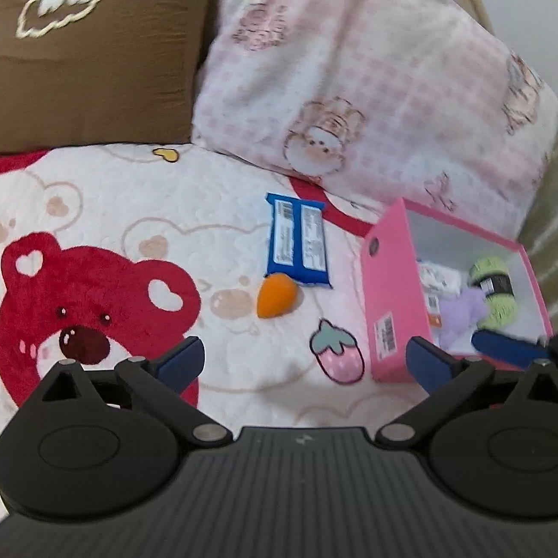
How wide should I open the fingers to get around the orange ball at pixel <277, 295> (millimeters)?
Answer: 42 millimeters
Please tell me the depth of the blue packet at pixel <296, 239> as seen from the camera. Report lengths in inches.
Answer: 15.3 inches
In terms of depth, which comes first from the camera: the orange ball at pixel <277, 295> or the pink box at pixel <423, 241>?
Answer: the orange ball
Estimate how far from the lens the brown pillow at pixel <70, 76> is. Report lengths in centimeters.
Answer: 26.5 centimeters
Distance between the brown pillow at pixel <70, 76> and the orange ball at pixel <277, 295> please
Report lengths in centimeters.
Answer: 37.5 centimeters
